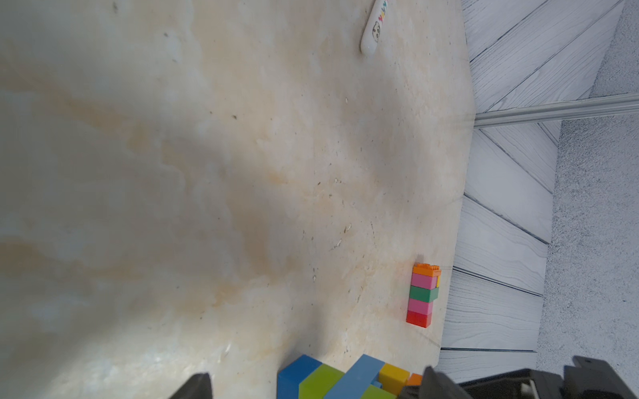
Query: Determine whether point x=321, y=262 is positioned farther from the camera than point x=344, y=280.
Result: No
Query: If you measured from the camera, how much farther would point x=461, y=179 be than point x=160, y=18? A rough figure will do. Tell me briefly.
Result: 65 cm behind.
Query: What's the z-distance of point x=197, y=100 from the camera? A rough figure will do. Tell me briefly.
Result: 13 cm or so.
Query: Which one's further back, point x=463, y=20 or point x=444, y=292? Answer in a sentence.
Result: I think point x=444, y=292.
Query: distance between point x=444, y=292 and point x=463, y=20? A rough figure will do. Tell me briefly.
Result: 57 cm
